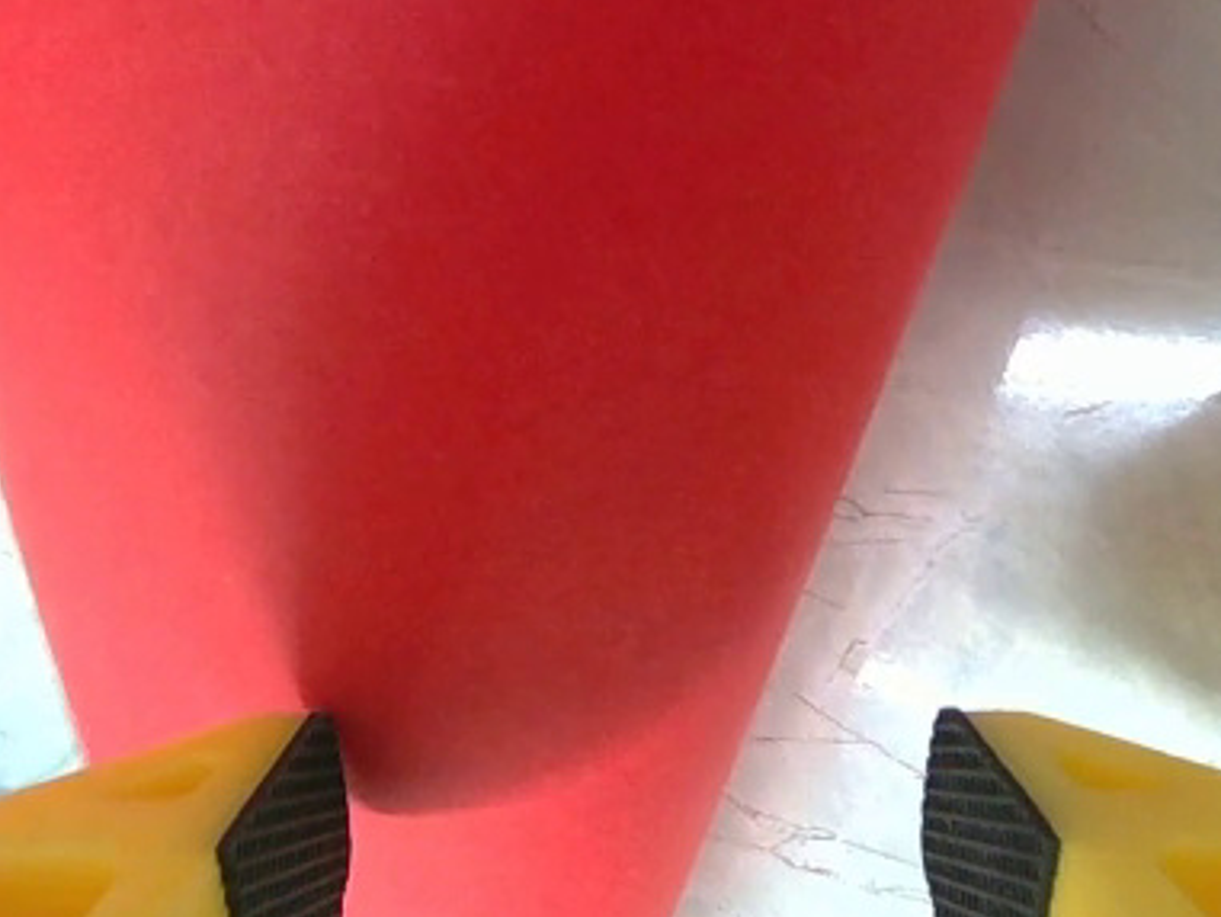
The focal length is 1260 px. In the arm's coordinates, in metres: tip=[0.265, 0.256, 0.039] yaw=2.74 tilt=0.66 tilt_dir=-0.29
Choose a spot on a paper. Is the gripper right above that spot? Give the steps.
Paper: at (469, 72)
Spot straight below the gripper: (633, 774)
Error right in the image ≈ -0.004 m
Error up in the image ≈ 0.056 m
Image right, in the arm's axes = (cos(yaw), sin(yaw)) = (cos(2.74), sin(2.74)) = (-0.920, 0.391)
Image up, in the arm's axes = (-sin(yaw), cos(yaw)) = (-0.391, -0.920)
Move = error right × image right + error up × image up = -0.004 × (-0.920, 0.391) + 0.056 × (-0.391, -0.920) = (-0.018, -0.053) m
Target = tip + move = (0.265, 0.256) + (-0.018, -0.053) = (0.247, 0.203) m
Length of the move = √((-0.018)² + (-0.053)²) = 0.056 m
Lined up (within 0.02 m)? 0.056 ≥ 0.02, so no
